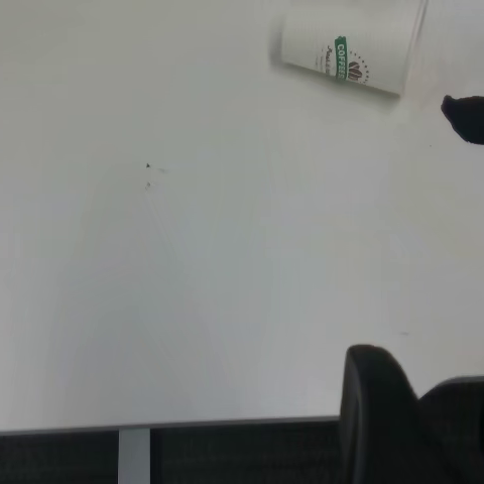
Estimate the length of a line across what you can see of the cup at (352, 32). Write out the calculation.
Physical size ≈ 12.2 cm
Opposite edges: (286, 17), (413, 47)
Size in pixels = √((413 − 286)² + (47 − 17)²) = 130 px
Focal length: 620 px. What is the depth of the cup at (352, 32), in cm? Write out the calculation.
Distance from the camera = focal length × physical size ÷ size in pixels = 620 × 12.2 ÷ 130 = 58.2 cm
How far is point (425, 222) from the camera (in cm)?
53.6
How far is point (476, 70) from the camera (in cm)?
61.2
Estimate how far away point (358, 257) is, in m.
0.52
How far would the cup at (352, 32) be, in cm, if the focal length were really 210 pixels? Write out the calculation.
Distance from the camera = focal length × physical size ÷ size in pixels = 210 × 12.2 ÷ 130 = 19.7 cm
